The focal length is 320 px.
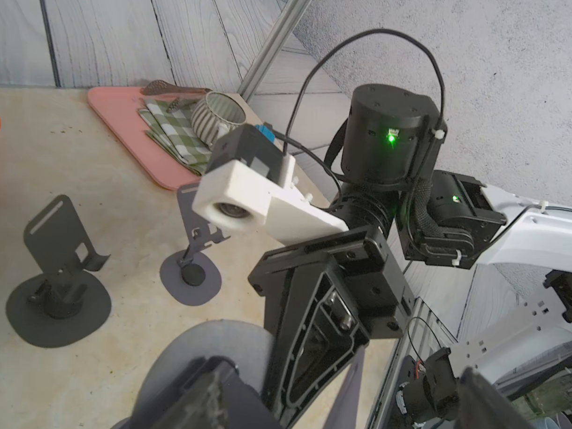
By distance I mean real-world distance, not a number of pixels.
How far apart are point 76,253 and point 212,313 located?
7.41 inches

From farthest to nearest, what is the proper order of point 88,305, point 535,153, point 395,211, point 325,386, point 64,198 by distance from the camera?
point 535,153
point 88,305
point 64,198
point 395,211
point 325,386

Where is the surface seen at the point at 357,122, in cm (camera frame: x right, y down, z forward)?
(5.0, -5.8, 20.8)

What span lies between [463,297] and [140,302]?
0.72 metres

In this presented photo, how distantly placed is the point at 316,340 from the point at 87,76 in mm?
605

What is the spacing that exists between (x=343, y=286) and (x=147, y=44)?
1.989 feet

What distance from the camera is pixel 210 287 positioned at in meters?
0.49

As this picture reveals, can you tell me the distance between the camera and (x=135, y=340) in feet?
1.32

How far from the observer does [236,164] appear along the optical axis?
156 millimetres

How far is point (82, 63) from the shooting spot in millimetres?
563

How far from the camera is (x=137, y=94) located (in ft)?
2.09

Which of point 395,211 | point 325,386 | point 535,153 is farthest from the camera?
point 535,153

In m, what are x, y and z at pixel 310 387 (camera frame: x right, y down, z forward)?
(0.015, 0.086, 0.171)

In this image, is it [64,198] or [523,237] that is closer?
[523,237]

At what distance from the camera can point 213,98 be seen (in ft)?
2.11

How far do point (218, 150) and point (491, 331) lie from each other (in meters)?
0.47

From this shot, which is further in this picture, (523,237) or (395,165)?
(523,237)

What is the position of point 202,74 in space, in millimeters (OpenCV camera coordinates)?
(-185, -302, 758)

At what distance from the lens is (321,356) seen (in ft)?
0.60

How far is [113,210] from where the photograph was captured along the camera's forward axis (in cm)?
48.1

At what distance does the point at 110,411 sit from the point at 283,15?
76.5 cm

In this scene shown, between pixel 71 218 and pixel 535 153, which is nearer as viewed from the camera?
pixel 71 218

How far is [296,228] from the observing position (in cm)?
19.6
